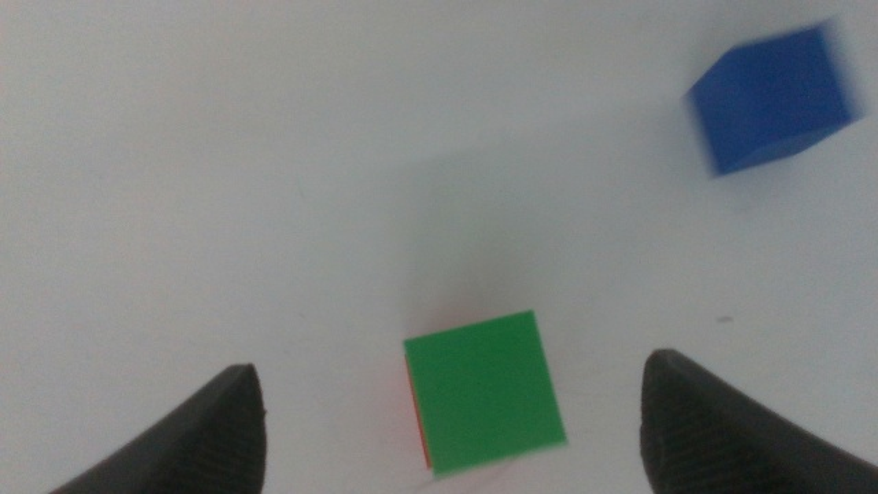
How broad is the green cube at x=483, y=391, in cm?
About 4.6 cm.
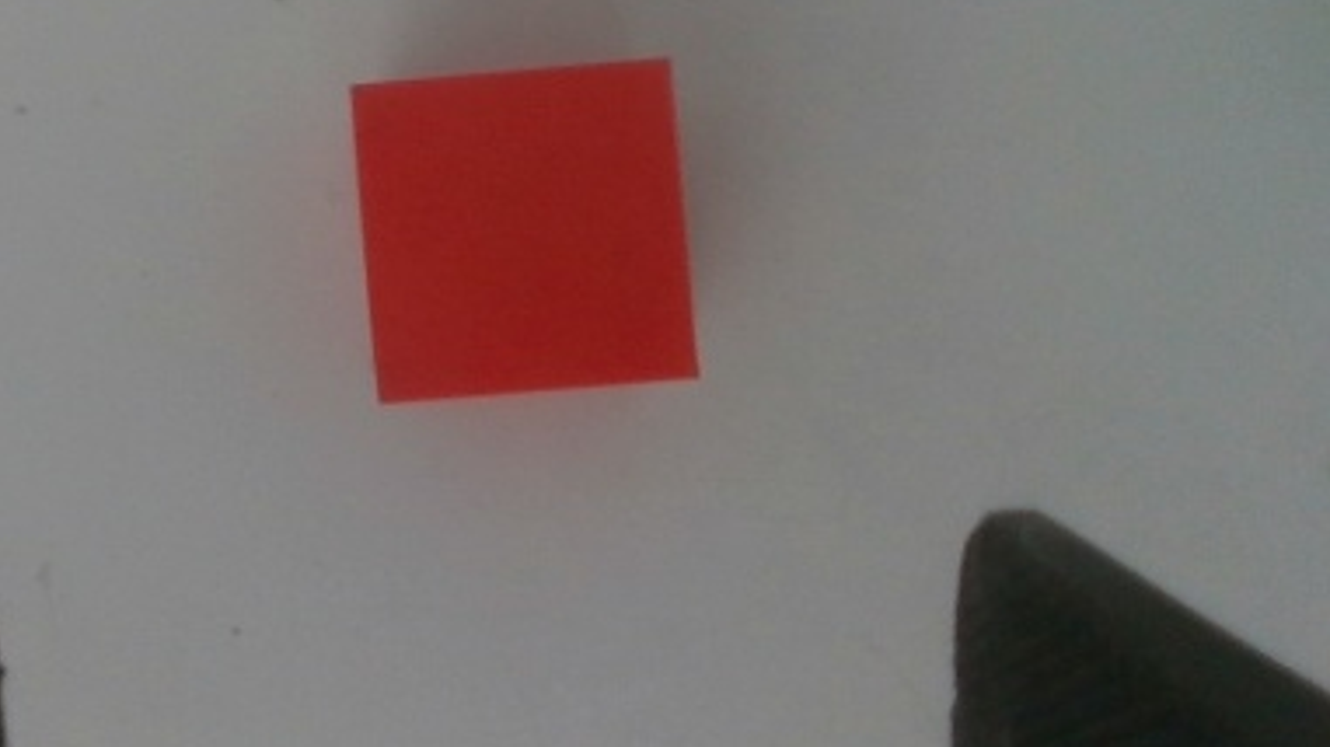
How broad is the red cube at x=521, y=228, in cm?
About 4.9 cm.
